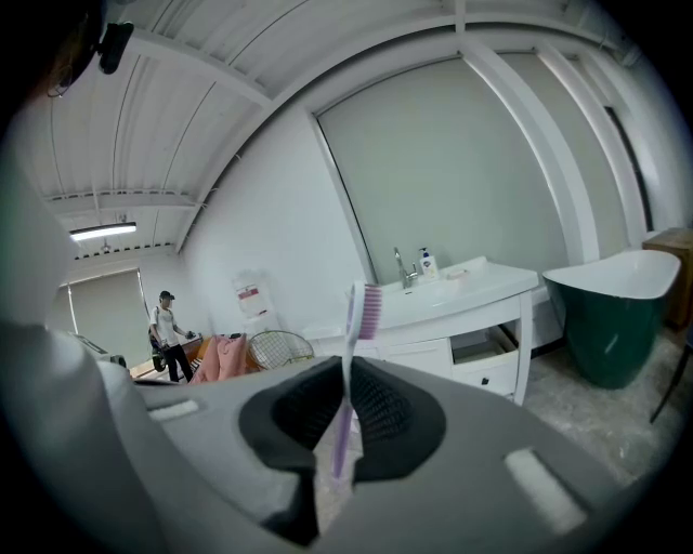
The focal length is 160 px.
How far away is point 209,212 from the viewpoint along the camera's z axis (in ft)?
6.284

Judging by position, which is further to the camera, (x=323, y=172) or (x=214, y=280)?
(x=214, y=280)

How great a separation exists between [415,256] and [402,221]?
0.272m

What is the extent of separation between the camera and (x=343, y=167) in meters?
1.209

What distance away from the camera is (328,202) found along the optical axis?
3.730ft

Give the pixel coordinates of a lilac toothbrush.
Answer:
[354, 314]

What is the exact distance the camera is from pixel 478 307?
1.561 ft

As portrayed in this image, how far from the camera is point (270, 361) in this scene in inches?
52.98

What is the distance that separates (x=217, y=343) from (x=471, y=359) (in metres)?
1.607

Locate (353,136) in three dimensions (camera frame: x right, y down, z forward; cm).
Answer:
(4.3, -117.1, 112.9)

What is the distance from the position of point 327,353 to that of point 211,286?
8.174ft

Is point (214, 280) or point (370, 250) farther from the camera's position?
point (214, 280)

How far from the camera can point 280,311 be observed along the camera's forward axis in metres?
1.517

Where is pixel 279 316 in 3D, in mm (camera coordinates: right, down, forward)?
(-683, 403, 1538)

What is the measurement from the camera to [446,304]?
1.677ft

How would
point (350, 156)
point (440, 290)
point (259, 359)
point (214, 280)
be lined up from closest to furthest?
point (440, 290)
point (350, 156)
point (259, 359)
point (214, 280)

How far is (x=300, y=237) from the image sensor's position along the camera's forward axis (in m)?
1.285

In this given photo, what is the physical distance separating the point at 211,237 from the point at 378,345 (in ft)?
8.627
